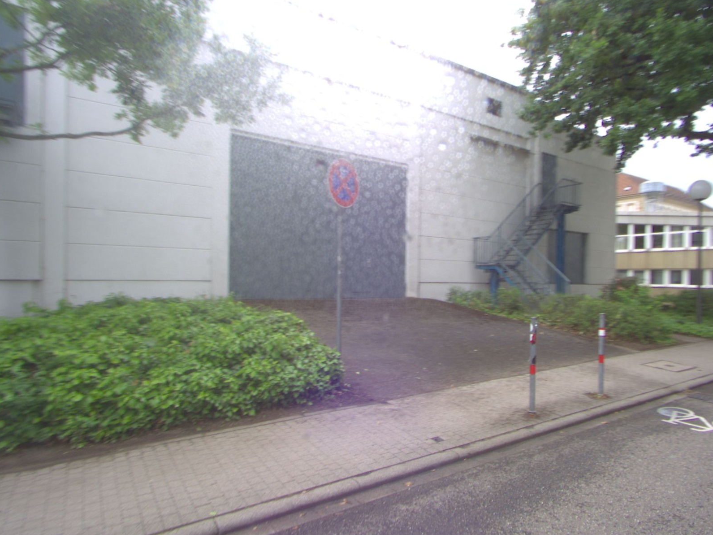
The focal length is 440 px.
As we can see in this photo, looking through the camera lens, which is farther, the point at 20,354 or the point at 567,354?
the point at 567,354

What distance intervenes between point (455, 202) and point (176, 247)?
31.0 feet

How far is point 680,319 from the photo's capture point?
1140 centimetres

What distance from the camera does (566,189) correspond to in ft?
62.1

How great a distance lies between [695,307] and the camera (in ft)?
42.5

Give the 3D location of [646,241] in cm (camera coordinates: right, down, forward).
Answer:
(2130, -180, 3159)

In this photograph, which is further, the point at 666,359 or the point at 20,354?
the point at 666,359

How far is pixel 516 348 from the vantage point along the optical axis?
8.28 meters

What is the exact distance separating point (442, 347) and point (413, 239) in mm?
7139

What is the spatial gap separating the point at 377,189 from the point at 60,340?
10568mm

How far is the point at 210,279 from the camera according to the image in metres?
11.2

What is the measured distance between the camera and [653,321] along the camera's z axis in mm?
9255

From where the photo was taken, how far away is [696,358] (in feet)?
26.6

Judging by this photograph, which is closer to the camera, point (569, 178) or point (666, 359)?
point (666, 359)

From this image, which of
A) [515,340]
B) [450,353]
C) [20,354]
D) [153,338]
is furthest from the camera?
[515,340]

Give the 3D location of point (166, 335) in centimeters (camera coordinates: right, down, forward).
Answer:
(-202, 69, 476)

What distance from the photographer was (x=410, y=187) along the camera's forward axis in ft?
47.7

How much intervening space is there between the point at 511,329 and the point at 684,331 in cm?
495

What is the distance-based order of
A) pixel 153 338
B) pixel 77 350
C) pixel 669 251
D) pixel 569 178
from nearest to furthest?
pixel 77 350 → pixel 153 338 → pixel 569 178 → pixel 669 251

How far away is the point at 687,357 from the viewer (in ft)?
27.0

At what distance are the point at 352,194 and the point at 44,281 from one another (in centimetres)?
752

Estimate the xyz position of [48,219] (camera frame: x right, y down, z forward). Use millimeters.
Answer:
(-6427, -947, 9443)

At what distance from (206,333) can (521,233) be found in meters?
15.0
